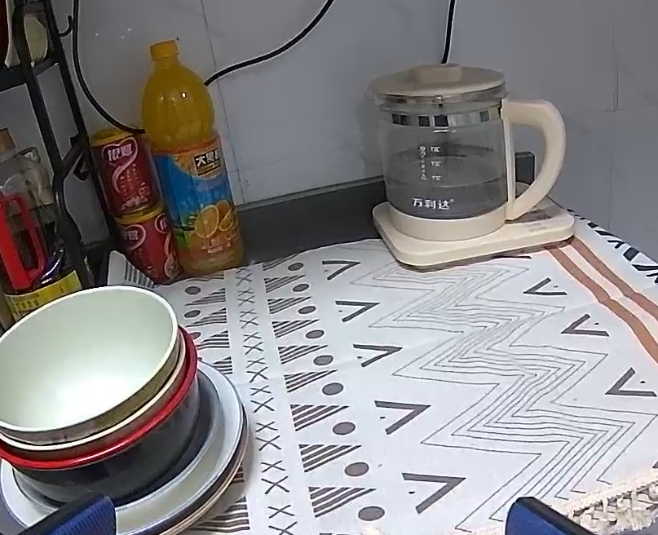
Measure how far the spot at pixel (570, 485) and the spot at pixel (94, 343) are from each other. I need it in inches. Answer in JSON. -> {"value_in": 15.2}
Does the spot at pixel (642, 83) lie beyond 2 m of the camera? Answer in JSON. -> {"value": false}
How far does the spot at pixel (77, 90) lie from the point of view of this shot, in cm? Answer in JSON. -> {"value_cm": 69.2}
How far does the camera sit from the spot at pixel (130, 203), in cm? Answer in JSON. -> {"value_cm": 71.3}
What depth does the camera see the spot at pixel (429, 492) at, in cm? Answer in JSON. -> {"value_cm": 41.3}
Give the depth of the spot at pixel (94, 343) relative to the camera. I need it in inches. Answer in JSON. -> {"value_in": 18.2}
